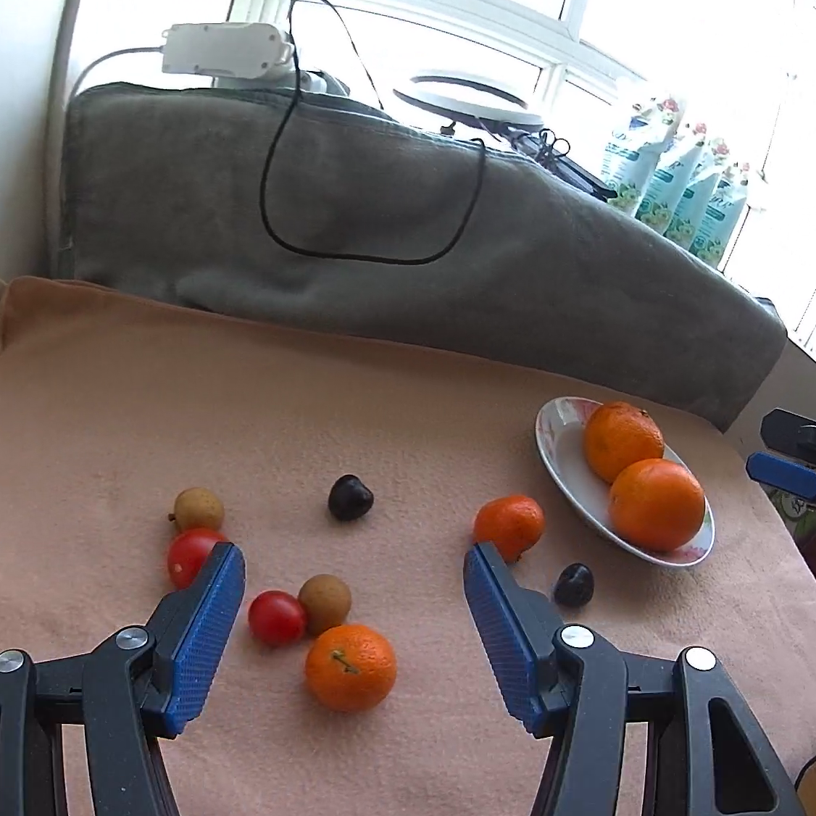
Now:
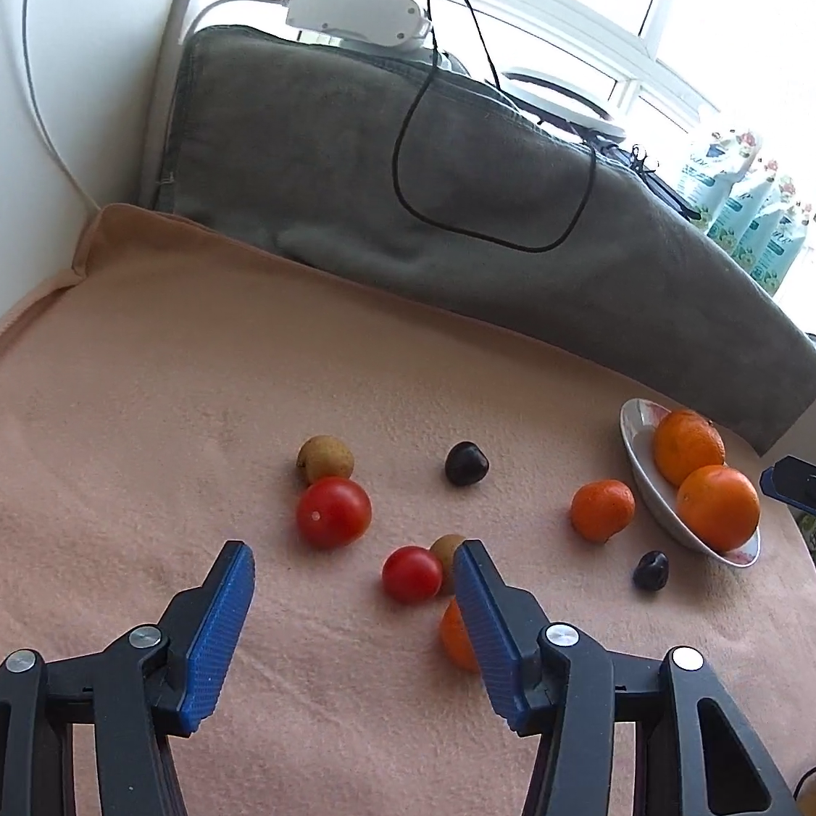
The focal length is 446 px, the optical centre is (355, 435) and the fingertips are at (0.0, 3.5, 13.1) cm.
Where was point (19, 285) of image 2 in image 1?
out of view
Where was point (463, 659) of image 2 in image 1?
[327, 700]
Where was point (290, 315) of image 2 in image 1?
[184, 365]
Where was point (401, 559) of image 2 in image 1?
[262, 605]
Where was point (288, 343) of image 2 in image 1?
[178, 394]
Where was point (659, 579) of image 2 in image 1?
[581, 594]
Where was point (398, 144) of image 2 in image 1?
[264, 178]
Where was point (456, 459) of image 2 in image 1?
[338, 494]
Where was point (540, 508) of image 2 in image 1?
[438, 533]
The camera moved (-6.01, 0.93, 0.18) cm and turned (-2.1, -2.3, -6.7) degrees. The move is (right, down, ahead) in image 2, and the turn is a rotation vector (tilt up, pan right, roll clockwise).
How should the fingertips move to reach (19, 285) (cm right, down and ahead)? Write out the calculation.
Same point in image 1: out of view, so can't triangulate
Depth: about 21.8 cm
Right of the camera: about -21.9 cm
Down from the camera: about -9.7 cm
Offset = (right, down, depth) - fingertips = (-21.9, -9.7, 21.8) - (0.0, 3.5, 13.1) = (-21.9, -13.2, 8.7) cm
If I closed now, would that point be between the fingertips? no
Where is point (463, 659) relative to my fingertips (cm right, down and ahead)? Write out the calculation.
Same point in image 1: (327, 700)
Lens distortion: too large to triangulate
Depth: about 15.8 cm
Right of the camera: about 4.3 cm
Down from the camera: about 9.0 cm
Offset = (right, down, depth) - fingertips = (4.3, 9.0, 15.8) - (0.0, 3.5, 13.1) = (4.3, 5.5, 2.7) cm
If I closed now, would that point be between the fingertips? no
